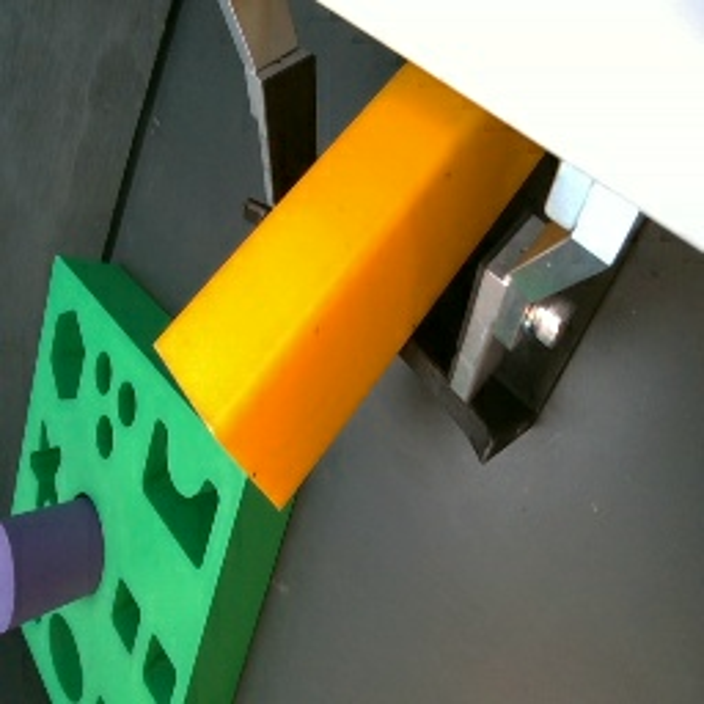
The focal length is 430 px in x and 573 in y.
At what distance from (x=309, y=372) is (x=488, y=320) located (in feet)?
0.162

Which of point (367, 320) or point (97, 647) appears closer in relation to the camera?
point (367, 320)

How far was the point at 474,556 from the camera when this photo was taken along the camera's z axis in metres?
0.199

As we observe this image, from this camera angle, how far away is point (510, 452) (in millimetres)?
191

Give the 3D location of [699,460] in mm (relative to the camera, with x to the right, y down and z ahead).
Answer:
(129, 29, 155)

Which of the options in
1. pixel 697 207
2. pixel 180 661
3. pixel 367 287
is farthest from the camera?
pixel 180 661

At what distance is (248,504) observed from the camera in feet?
0.724

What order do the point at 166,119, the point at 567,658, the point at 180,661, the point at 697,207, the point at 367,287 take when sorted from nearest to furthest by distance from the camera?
the point at 697,207 → the point at 367,287 → the point at 567,658 → the point at 180,661 → the point at 166,119

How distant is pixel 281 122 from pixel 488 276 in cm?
7.0

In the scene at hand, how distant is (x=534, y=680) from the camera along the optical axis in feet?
0.604

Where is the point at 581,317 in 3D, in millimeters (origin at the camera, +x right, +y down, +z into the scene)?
(95, -11, 170)

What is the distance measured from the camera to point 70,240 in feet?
1.170

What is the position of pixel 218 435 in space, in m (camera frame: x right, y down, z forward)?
(-0.029, 0.014, 0.100)

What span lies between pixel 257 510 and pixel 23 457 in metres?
0.253

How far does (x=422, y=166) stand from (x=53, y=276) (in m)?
0.320

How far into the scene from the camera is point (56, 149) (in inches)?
13.13

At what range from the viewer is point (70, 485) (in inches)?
12.14

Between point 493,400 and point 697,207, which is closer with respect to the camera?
point 697,207

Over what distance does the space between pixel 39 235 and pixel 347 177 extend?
1.128 ft

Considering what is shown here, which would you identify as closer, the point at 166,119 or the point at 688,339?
the point at 688,339

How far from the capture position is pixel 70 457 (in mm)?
309

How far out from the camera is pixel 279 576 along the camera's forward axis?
26.5 centimetres

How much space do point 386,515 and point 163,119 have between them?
0.279 m
